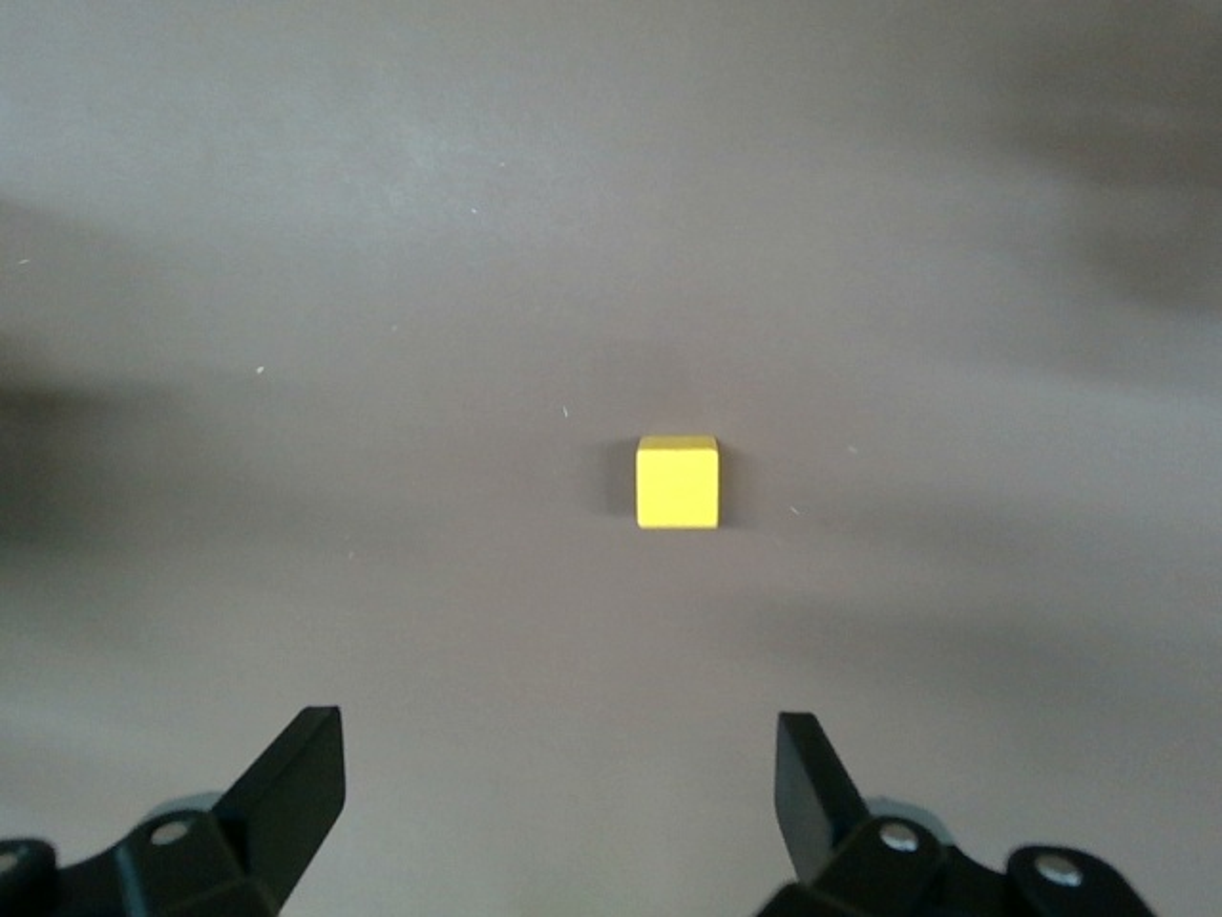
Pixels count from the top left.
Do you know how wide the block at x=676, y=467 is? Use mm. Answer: 51 mm
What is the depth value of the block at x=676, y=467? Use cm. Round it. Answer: 46 cm
